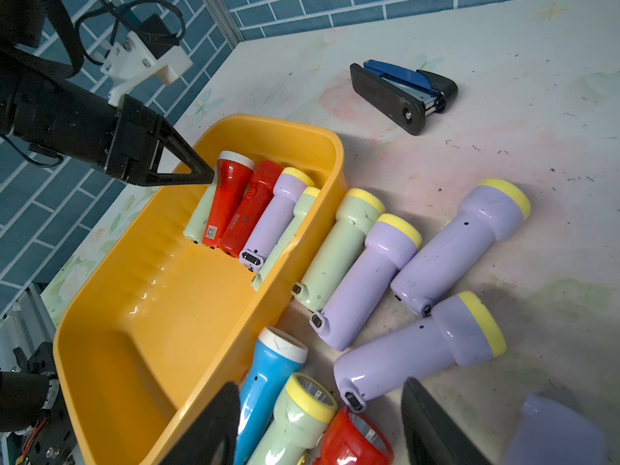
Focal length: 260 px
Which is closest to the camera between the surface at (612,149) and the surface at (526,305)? The surface at (526,305), it seems.
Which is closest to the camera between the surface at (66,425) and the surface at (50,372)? The surface at (66,425), it seems.
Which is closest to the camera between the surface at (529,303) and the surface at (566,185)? The surface at (529,303), it seems.
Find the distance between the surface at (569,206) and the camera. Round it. About 23 cm.
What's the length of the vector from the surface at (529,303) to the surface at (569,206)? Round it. That's roughly 9 cm.
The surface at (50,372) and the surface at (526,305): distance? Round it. My estimate is 58 cm.
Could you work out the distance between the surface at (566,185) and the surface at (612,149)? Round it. I'd say 5 cm.
